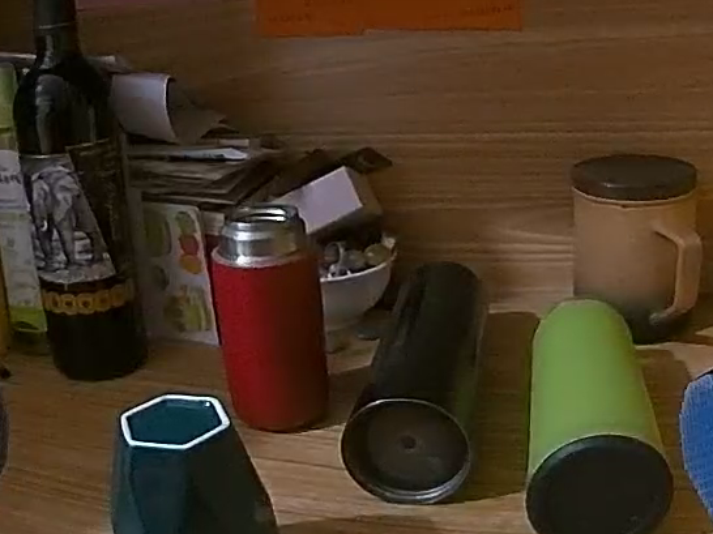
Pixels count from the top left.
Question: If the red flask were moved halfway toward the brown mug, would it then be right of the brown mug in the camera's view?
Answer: no

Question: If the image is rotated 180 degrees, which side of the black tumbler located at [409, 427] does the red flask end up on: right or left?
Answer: right

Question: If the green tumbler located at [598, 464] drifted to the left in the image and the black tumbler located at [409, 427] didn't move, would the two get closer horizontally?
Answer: yes

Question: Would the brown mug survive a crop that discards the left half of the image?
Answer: yes

